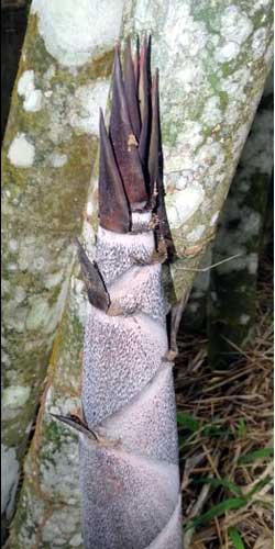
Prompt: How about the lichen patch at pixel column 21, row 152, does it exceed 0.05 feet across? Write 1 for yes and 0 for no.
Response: 1

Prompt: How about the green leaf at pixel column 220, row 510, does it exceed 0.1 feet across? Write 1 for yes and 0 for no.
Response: 0

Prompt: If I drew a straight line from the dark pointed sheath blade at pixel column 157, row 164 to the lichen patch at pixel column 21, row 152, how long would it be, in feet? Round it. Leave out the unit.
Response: 2

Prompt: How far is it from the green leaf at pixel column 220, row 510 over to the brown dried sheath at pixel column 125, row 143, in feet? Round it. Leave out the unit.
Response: 3

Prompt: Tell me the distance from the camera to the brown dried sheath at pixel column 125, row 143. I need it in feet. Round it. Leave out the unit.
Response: 4

